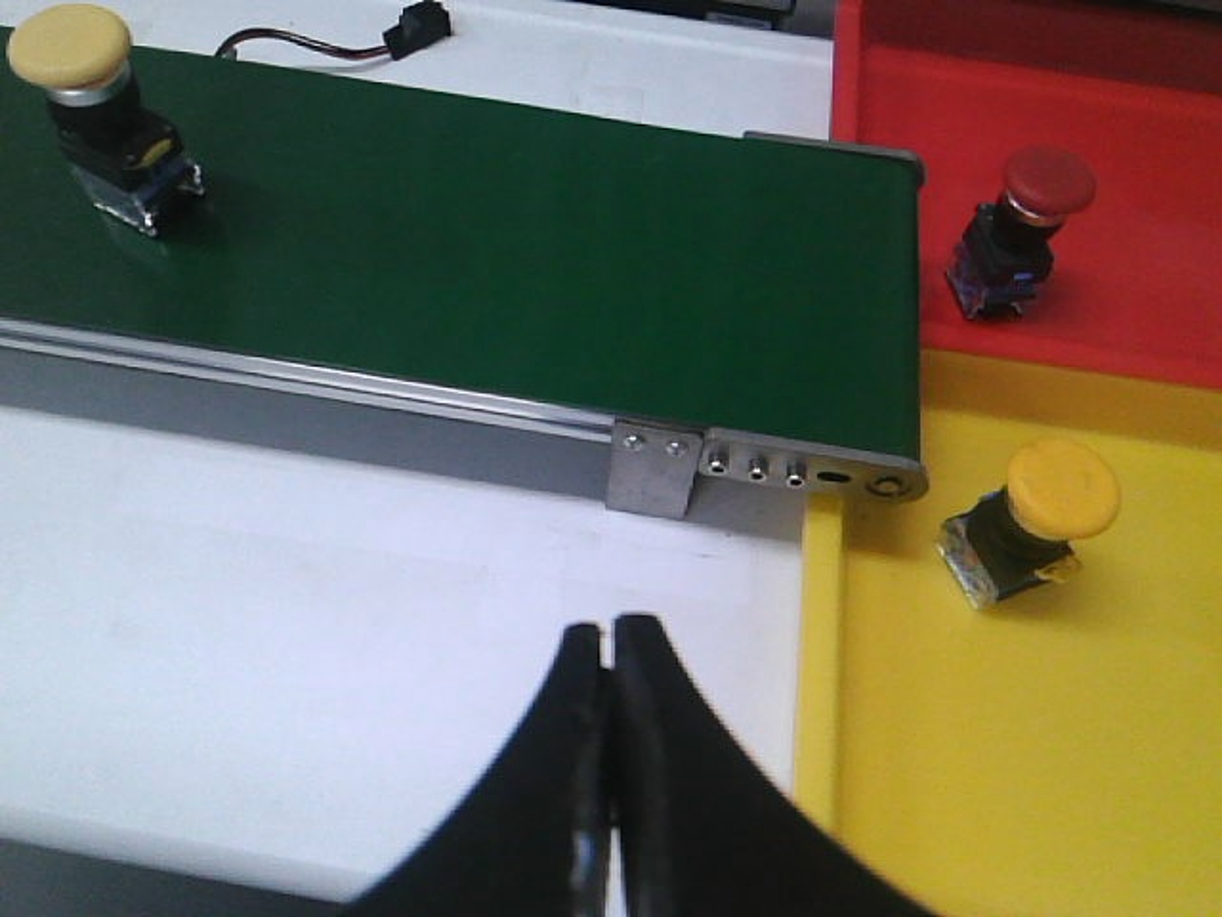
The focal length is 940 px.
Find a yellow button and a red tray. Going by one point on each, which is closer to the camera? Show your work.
Yellow button: at (1062, 488), depth ~ 32.6 cm
Red tray: at (951, 81), depth ~ 54.0 cm
Comparison: 32.6 < 54.0
Closer: yellow button
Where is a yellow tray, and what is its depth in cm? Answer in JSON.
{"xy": [1016, 755], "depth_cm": 35.0}
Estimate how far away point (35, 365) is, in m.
0.421
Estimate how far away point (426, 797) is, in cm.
33.6
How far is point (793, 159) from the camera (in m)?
0.405
